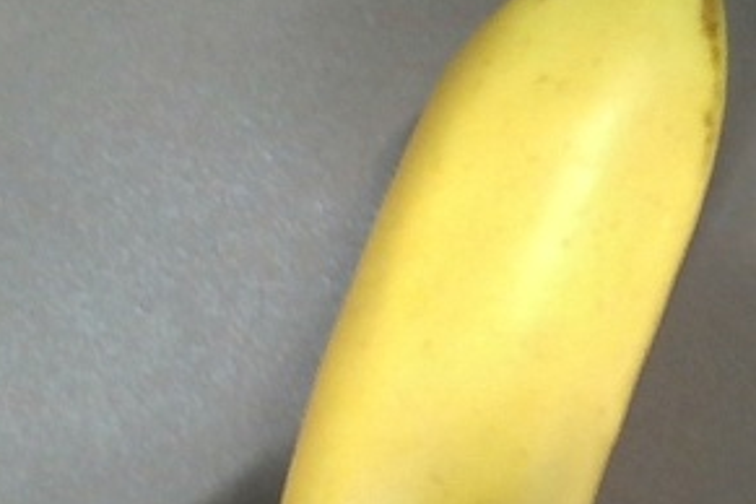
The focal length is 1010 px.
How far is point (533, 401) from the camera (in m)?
0.111
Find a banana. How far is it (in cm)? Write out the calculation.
Pixel: (544, 198)
Opposite edges: (308, 407), (602, 475)
Span in pixels = sqrt((602 - 308)**2 + (475 - 407)**2) = 302 px
True span ~ 3.6 cm
Depth = focal length * true span / span in pixels = 1010 * 3.6 / 302 = 12.0 cm
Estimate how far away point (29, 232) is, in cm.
15.6
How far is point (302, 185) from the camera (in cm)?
15.1
